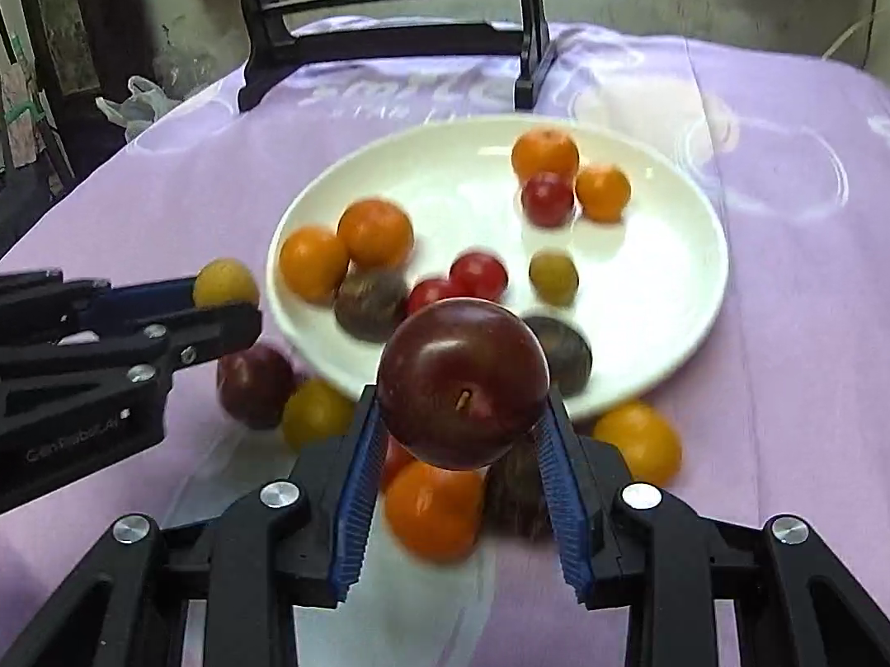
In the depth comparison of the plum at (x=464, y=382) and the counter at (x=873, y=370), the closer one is the plum.
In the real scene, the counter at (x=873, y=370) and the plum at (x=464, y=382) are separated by 23.8 cm, point to point.
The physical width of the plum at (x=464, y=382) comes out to 3.8 cm.
